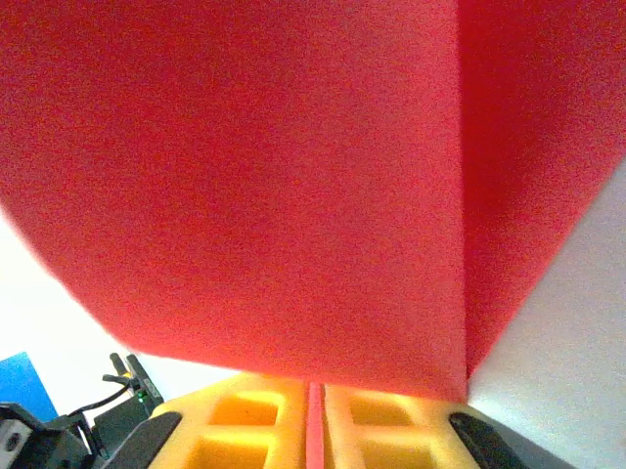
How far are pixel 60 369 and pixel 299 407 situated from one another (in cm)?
75.9

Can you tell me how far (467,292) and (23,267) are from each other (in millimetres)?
718

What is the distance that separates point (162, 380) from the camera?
40.0 cm

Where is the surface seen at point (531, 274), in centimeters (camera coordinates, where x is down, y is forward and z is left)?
(0.7, 6.3, -3.6)

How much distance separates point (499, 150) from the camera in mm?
60

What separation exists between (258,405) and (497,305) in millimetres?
47

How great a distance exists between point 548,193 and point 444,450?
0.136 feet

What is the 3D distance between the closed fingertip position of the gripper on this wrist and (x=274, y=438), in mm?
37

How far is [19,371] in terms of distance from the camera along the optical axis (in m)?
0.62

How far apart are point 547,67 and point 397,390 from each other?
0.192ft

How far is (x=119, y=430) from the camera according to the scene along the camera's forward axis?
1.355 ft

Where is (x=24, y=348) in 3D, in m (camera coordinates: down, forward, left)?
(0.186, 0.620, 0.467)

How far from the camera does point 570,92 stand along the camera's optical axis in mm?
53

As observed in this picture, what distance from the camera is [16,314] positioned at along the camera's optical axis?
0.60m

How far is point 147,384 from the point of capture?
0.46m

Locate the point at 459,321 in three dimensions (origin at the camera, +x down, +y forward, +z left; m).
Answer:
(0.017, 0.073, -0.028)

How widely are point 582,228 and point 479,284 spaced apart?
0.82 inches

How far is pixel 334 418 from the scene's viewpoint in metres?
0.06

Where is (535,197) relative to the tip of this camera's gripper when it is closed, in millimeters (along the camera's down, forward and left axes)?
(-39, -35, -33)

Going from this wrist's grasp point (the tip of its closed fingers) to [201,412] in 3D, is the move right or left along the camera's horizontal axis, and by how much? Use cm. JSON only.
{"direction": "left", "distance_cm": 2.0}

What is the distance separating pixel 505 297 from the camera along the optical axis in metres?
0.07
